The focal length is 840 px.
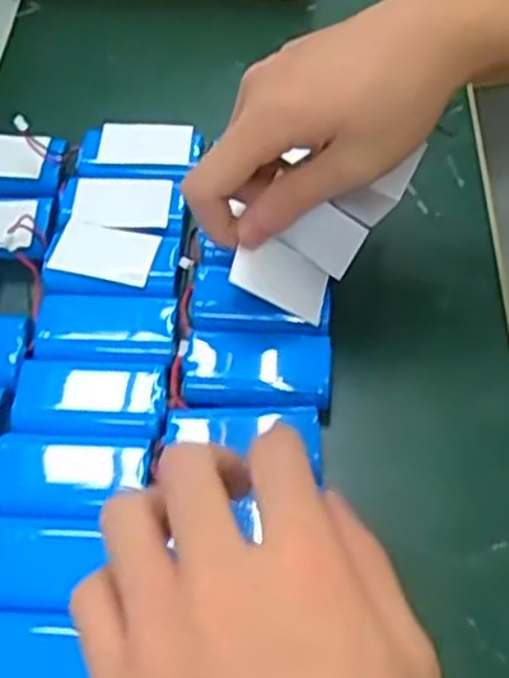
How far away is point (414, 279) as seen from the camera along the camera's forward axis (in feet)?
1.430

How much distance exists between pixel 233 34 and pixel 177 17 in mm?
41

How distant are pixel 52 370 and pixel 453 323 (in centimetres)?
19.9

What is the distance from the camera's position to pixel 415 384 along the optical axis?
1.353 feet

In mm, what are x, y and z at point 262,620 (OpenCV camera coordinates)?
(2, 70, 218)

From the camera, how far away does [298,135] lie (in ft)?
1.118

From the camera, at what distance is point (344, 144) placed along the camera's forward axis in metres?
0.344

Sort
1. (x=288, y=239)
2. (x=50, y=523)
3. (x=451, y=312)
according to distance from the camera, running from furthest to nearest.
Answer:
(x=451, y=312) > (x=288, y=239) > (x=50, y=523)

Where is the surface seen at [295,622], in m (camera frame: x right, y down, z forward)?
(0.011, 0.071, 0.220)

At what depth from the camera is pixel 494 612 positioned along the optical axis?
34.1 centimetres

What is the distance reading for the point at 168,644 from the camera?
8.95 inches

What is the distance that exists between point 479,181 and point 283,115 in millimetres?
168

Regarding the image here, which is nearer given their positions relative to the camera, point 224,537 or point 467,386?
point 224,537

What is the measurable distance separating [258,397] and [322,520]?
13.2 cm

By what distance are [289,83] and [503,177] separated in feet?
3.492

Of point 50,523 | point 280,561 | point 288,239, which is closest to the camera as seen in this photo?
point 280,561

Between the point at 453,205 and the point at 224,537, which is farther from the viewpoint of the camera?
the point at 453,205

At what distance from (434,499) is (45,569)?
166mm

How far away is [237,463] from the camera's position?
10.83 inches

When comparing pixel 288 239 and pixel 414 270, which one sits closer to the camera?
pixel 288 239

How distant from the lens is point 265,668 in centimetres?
21.3

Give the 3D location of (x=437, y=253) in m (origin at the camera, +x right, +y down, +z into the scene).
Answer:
(0.097, -0.045, 0.440)

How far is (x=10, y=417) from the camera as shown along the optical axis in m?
0.375
